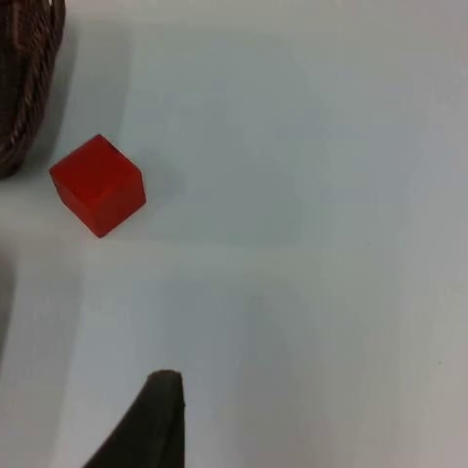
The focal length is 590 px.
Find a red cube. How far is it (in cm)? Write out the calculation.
Position in the image: (98, 184)
Opposite edges: (74, 152), (126, 218)
Apparent size = √((126 - 74)² + (218 - 152)²) = 84 px
Actual size ≈ 6.4 cm
Depth = focal length × actual size / apparent size = 590 × 6.4 / 84 = 45.0 cm
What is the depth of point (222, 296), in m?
0.448
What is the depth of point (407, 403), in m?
0.412
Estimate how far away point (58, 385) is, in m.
0.419
